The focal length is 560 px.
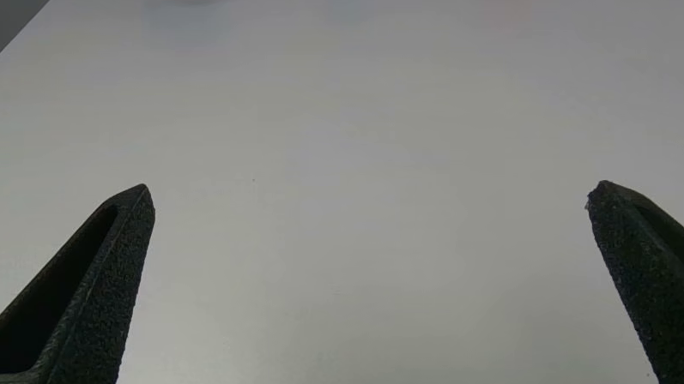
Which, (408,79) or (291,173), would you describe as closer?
(291,173)

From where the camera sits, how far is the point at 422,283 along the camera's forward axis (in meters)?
0.263

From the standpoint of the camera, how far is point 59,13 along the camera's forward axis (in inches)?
19.17

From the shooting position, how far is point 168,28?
461 millimetres

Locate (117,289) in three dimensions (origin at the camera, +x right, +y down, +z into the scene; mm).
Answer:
(-40, 17, 97)

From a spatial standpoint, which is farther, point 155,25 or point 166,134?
point 155,25

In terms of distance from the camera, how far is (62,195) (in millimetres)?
312

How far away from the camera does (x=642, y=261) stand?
9.9 centimetres

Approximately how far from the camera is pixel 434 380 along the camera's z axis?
226mm

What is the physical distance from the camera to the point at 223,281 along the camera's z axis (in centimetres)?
26.6

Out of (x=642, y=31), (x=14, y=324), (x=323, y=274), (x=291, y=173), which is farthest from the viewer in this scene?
(x=642, y=31)

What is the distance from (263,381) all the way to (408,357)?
6.3cm

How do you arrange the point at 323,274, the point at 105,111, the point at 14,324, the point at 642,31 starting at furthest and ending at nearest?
the point at 642,31, the point at 105,111, the point at 323,274, the point at 14,324

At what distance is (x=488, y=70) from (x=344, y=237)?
19.2 cm

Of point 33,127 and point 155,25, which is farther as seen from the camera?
point 155,25

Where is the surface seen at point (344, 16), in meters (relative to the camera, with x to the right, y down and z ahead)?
(0.002, -0.147, 0.471)

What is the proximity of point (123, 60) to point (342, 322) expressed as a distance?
290 mm

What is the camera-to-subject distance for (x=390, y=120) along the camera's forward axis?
0.359 meters

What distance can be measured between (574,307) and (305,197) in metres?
0.147

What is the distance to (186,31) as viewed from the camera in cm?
45.8

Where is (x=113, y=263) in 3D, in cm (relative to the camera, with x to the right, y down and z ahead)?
(-4.1, 1.3, 9.7)

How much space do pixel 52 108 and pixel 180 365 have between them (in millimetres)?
233

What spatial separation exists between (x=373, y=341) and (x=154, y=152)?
0.610ft
